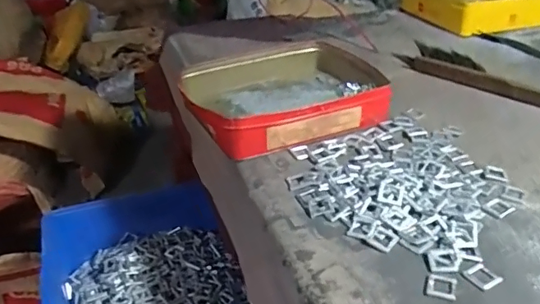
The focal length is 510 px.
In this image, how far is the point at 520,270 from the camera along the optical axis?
1.502 feet

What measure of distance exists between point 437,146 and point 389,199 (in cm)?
15.5

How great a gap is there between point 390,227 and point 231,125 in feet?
0.744

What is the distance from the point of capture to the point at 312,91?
31.15 inches

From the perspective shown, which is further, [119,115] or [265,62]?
[119,115]

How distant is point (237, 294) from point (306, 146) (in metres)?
0.240

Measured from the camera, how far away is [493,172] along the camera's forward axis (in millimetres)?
589

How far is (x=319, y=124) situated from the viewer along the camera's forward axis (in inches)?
25.91

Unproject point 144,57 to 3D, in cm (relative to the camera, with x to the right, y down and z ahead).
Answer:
(-63.5, -48.2, 265.4)

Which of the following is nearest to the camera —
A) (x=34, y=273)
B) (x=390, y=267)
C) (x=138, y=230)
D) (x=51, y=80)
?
(x=390, y=267)

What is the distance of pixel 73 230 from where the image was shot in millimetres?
830

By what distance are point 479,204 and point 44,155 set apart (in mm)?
1698

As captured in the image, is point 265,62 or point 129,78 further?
point 129,78

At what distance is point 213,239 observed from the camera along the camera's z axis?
2.725 feet

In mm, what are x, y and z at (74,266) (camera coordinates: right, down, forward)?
(-314, 185, 841)

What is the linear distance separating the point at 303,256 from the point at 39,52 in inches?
75.68

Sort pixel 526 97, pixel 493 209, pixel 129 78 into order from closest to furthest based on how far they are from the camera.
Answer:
1. pixel 493 209
2. pixel 526 97
3. pixel 129 78

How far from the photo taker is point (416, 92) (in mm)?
870

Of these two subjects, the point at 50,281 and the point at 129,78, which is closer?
the point at 50,281

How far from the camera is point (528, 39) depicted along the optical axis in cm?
100.6

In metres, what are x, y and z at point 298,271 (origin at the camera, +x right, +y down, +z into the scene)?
(0.026, 0.109, 0.466)

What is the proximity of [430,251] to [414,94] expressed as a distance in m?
0.447

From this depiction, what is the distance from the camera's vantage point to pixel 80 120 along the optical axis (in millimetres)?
2024
